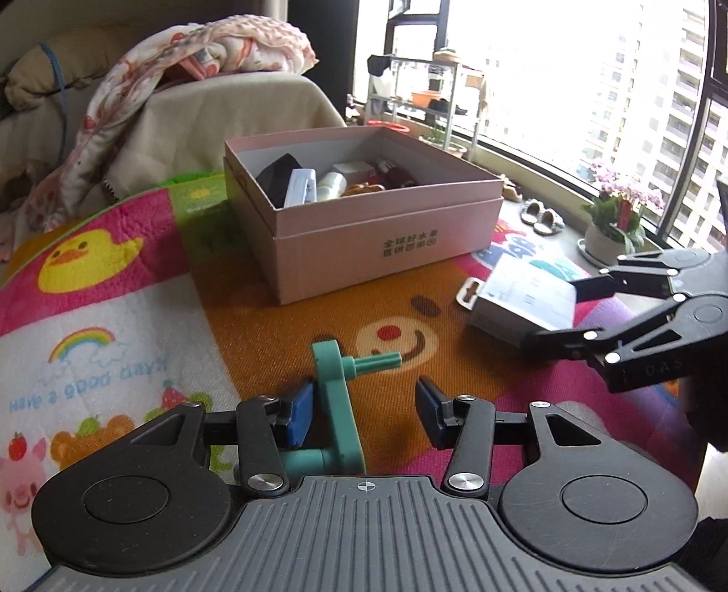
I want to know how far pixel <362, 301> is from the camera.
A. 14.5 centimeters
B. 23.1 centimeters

B

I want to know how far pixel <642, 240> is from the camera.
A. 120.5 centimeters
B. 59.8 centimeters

A

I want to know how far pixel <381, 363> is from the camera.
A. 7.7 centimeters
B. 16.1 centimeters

B

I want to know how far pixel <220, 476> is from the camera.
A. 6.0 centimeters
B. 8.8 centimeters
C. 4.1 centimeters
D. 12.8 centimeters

D

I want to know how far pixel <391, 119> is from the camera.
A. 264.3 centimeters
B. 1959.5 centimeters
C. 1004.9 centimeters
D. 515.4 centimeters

A

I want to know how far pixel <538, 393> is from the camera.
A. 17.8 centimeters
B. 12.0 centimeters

A

